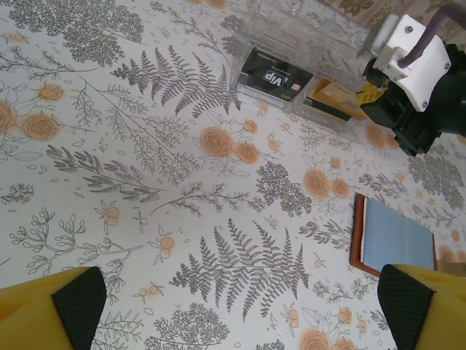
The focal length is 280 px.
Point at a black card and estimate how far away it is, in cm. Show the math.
Position in the image: (272, 76)
Opposite edges: (244, 63), (302, 90)
Span in pixels = sqrt((302 - 244)**2 + (90 - 63)**2) = 64 px
True span ~ 8.3 cm
Depth = focal length * true span / span in pixels = 280 * 8.3 / 64 = 36.3 cm
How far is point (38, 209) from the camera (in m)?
0.239
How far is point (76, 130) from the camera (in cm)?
27.4
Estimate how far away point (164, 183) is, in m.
0.293
